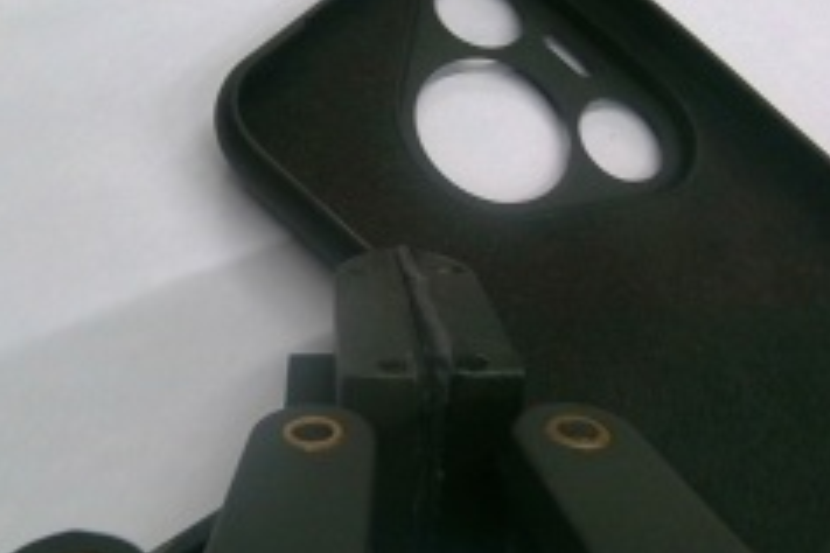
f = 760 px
Question: Is the cut-out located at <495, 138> more than 1 centimetre wide? Return a boolean.
Answer: true

Question: Find the black phone case located at <730, 302> in the image. Is the cut-out to the right or left of it?
Answer: left

Question: In the image, is the black phone case located at <730, 302> up or down from the cut-out?
Answer: down

